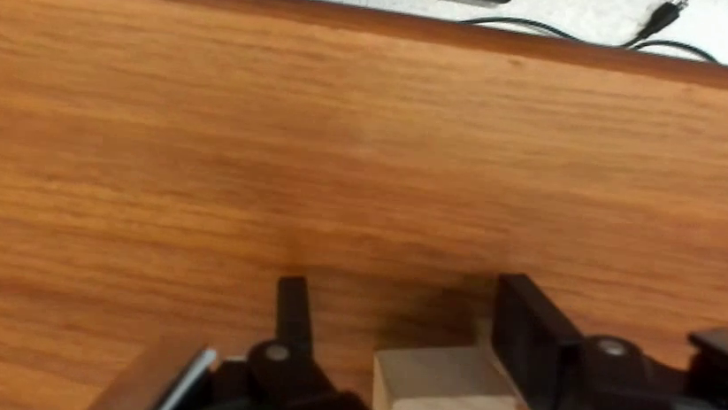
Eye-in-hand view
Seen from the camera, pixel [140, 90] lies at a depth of 16.3 cm.
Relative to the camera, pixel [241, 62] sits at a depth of 16.4 cm.
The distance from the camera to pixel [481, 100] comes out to 17.1 cm.
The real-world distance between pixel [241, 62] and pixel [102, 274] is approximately 6.7 cm.
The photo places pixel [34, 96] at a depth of 16.1 cm.
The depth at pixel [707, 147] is 17.8 cm.
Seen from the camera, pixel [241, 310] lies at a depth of 17.4 cm.
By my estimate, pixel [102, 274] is 16.9 cm from the camera.
